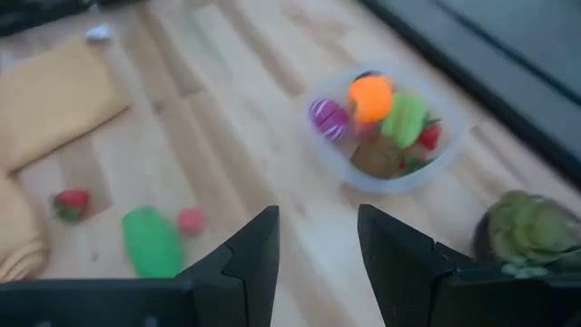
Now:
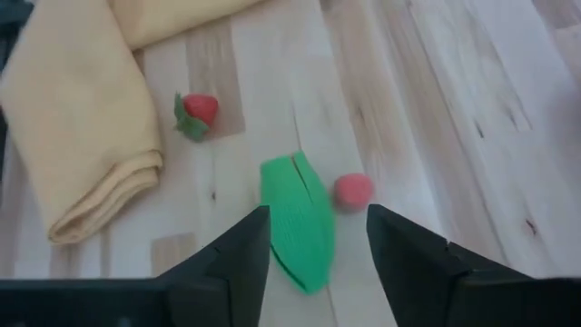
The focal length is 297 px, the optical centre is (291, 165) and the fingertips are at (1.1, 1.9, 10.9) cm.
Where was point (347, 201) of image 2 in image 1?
[187, 227]
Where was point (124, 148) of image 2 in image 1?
[11, 241]
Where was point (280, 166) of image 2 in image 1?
[134, 216]
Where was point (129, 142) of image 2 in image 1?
[14, 236]
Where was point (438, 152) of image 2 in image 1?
[242, 183]
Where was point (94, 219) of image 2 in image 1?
out of view
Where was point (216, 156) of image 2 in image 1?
[92, 229]
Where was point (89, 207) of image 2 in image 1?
out of view
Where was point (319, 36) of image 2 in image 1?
[155, 133]
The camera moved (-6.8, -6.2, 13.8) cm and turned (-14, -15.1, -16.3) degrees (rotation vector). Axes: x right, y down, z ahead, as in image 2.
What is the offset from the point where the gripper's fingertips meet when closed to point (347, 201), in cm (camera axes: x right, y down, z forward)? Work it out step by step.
Same point in image 1: (187, 227)
Lens distortion: small
With the camera's turn undone = (187, 227) rotated by (14, 15.1, 16.3) degrees = (267, 134)
Parallax in x = 267 - 347 = -80 px
Pixels from centre = 267 - 291 = -24 px
Depth = (focal length * move right - pixels from centre * move ahead) / parallax = (297 * (-6.8) - (-24) * 13.8) / (-80) = (-2019.6 - (-331.2)) / (-80) = -1688.4 / (-80) = 21.1 cm
Right of the camera = (x - centre x) * depth / focal length = (347 - 291) * 21.1 / 297 = 4.0 cm
Down from the camera = (y - centre y) * depth / focal length = (201 - 165) * 21.1 / 297 = 2.6 cm
Offset = (right, down, depth) - fingertips = (4.0, 2.6, 21.1) - (1.1, 1.9, 10.9) = (2.9, 0.7, 10.2) cm
Would closing now pinch that exact spot? no
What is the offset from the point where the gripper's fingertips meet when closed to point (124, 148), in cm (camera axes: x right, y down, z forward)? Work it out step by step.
Same point in image 1: (11, 241)
Lens distortion: small
With the camera's turn undone = (11, 241) rotated by (14, 15.1, 16.3) degrees = (133, 104)
Parallax in y = 104 - 148 = -44 px
Pixels from centre = 104 - 165 = -61 px
Depth = (focal length * move down - pixels from centre * move ahead) / parallax = (297 * (-6.2) - (-61) * 13.8) / (-44) = (-1841.4 - (-841.8)) / (-44) = -999.6 / (-44) = 22.7 cm
Right of the camera = (x - centre x) * depth / focal length = (124 - 291) * 22.7 / 297 = -12.8 cm
Down from the camera = (y - centre y) * depth / focal length = (148 - 165) * 22.7 / 297 = -1.3 cm
Offset = (right, down, depth) - fingertips = (-12.8, -1.3, 22.7) - (1.1, 1.9, 10.9) = (-13.9, -3.2, 11.8) cm
Would closing now pinch that exact spot? no
